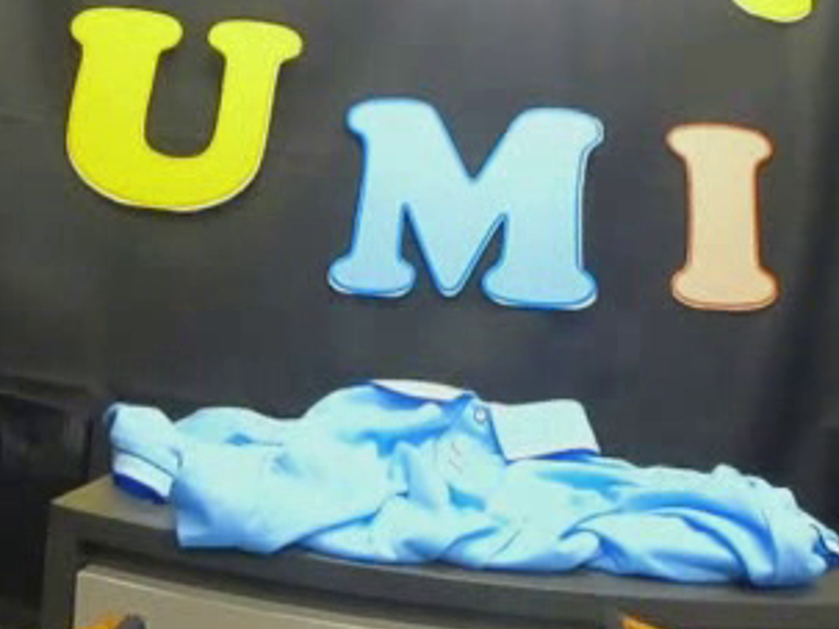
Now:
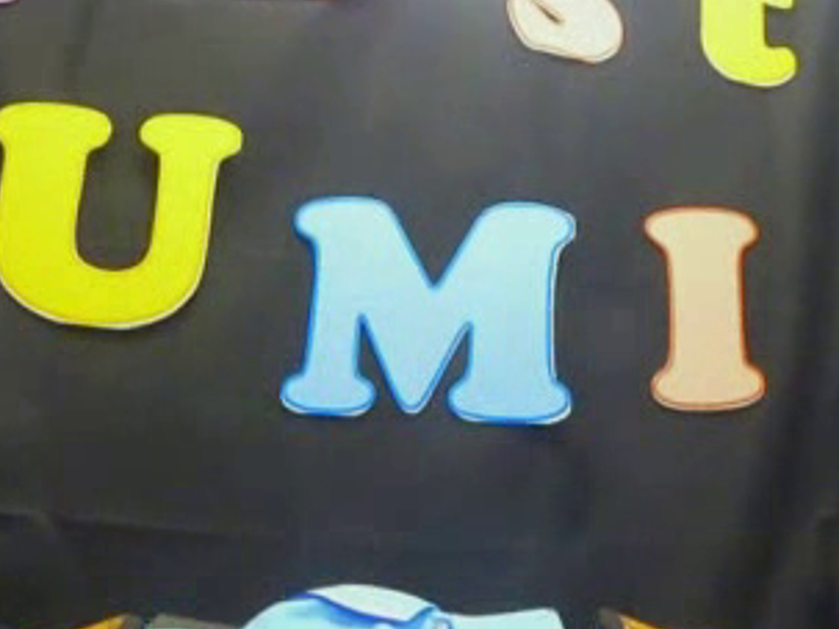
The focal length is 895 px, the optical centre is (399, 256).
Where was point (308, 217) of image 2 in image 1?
[359, 116]
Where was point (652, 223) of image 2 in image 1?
[674, 134]
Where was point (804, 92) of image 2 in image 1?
[819, 30]
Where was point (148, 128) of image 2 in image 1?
[216, 33]
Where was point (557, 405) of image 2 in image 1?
[583, 293]
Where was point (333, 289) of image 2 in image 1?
[380, 181]
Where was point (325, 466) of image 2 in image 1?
[367, 343]
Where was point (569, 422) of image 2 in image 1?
[594, 309]
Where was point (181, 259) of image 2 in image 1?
[242, 149]
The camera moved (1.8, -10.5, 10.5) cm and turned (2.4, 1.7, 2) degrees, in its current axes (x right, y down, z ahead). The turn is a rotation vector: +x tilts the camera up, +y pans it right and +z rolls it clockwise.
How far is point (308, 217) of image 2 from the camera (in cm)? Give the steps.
Same point in image 1: (359, 116)
Lens distortion: too large to triangulate
Depth ≈ 110.8 cm
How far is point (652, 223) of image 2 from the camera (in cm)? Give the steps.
Same point in image 1: (674, 134)
Lens distortion: too large to triangulate
Depth ≈ 109.8 cm
